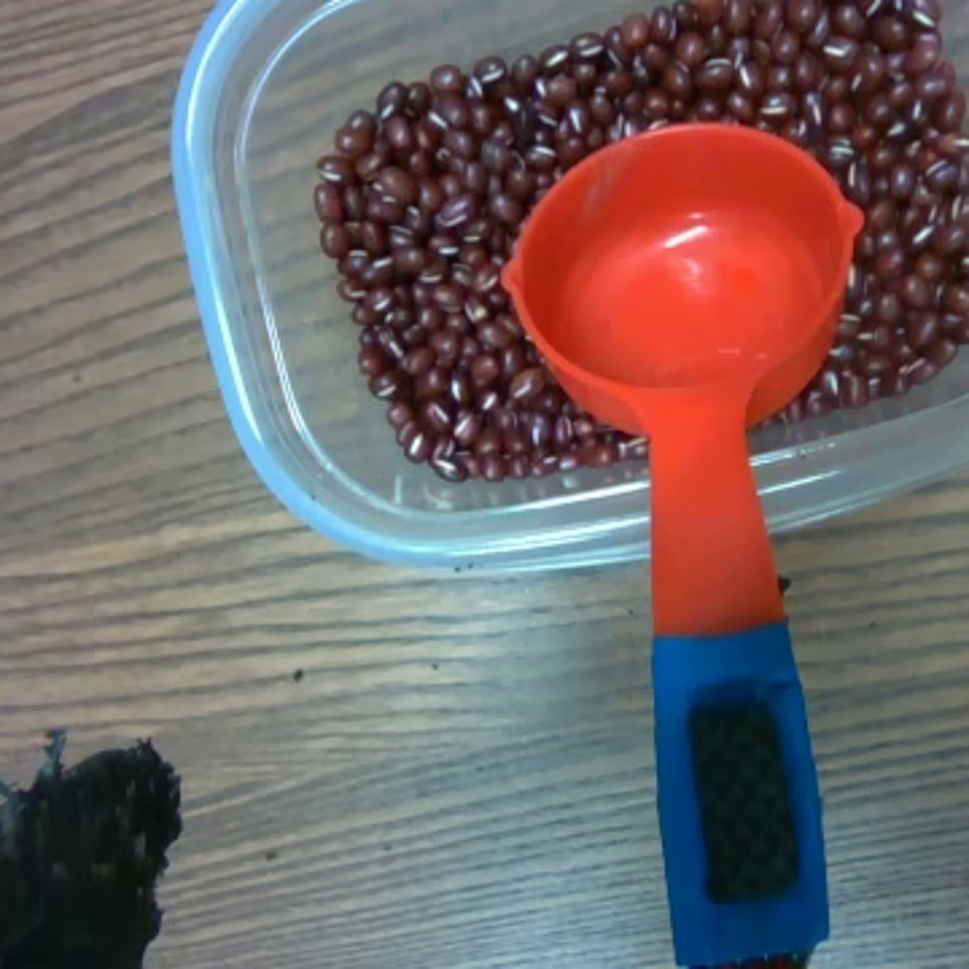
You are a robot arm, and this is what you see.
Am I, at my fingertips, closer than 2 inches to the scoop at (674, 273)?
no
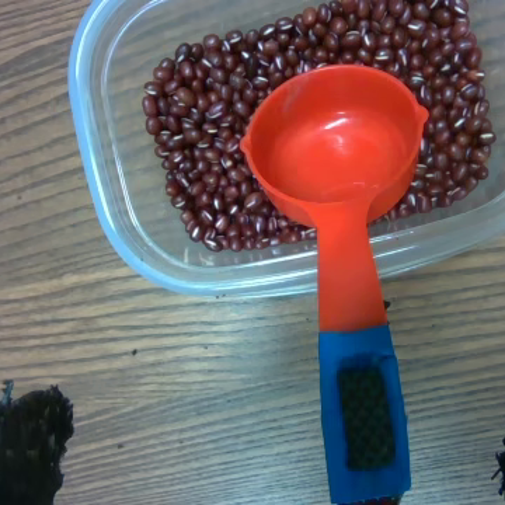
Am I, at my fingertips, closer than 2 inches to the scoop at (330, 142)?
no
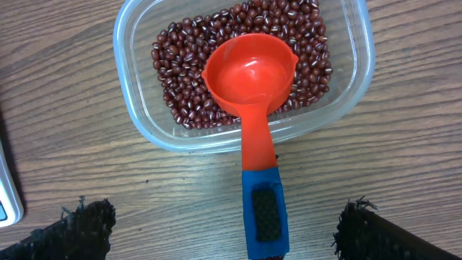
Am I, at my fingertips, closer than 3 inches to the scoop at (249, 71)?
no
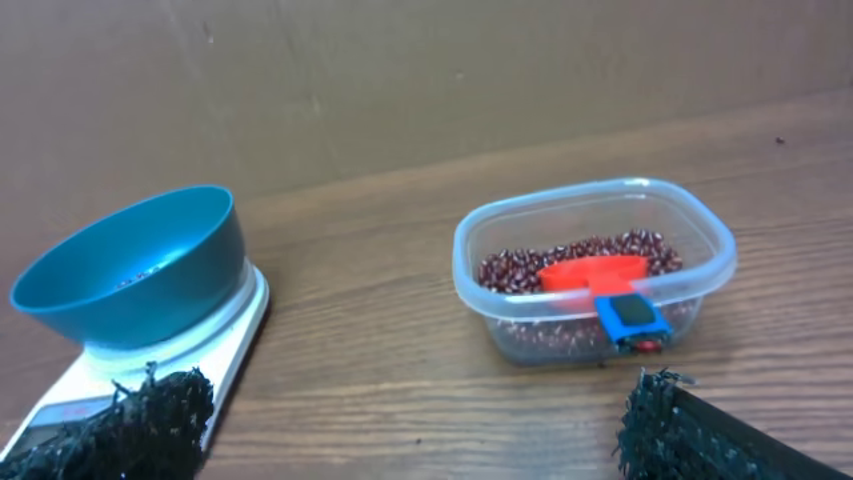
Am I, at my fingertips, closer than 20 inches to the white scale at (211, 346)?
yes
